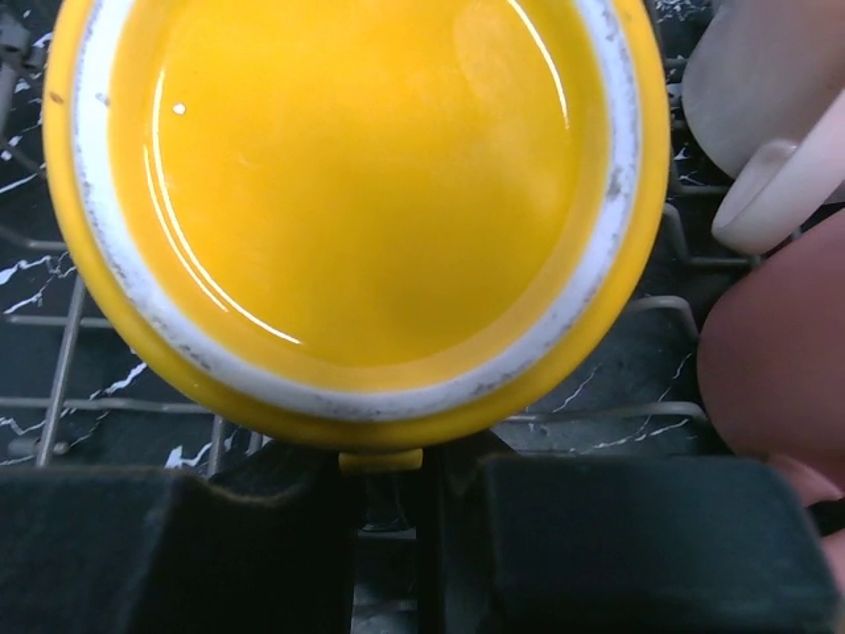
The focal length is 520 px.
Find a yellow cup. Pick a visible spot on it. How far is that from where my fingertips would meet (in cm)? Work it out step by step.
Where the fingertips would meet: at (395, 380), depth: about 14.9 cm
Yellow cup: at (363, 198), depth: about 8.0 cm
Forward = object depth - fingertip depth = 8.0 - 14.9 = -6.9 cm
Right of the fingertips: about -0.1 cm
Down from the fingertips: about -3.6 cm
Straight-line distance = sqrt(forward^2 + right^2 + down^2) = sqrt((-6.9)^2 + (-0.1)^2 + (-3.6)^2) = 7.8 cm
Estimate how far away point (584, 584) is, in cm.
2.9
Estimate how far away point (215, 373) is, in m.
0.072
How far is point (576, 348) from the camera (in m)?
0.076
